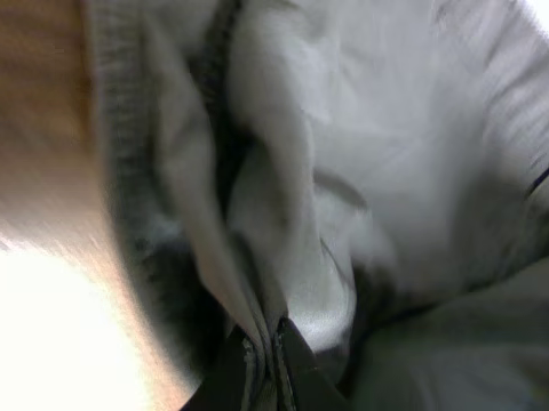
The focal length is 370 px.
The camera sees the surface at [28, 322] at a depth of 5.0 in.
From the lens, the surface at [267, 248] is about 4.8 in away.
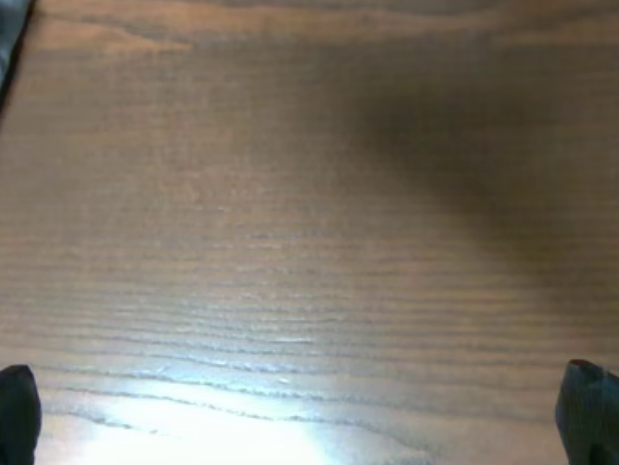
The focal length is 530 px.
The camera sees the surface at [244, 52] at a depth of 9.6 in.
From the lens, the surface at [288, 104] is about 9.5 in away.
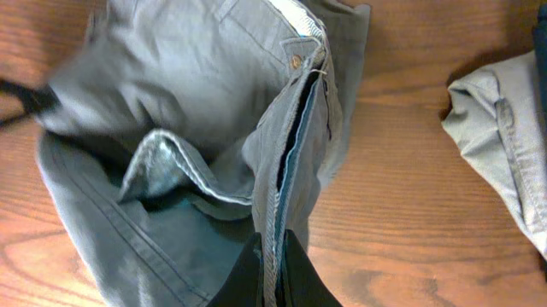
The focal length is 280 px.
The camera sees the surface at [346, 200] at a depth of 11.9 in.
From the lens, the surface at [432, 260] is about 11.6 in away.
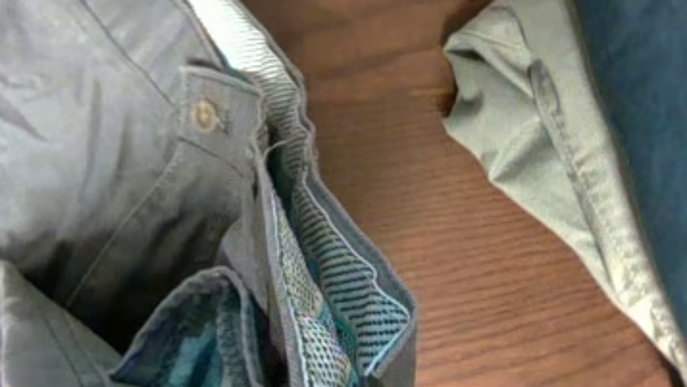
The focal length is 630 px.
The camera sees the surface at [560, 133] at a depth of 11.5 in.
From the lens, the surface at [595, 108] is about 10.9 in away.
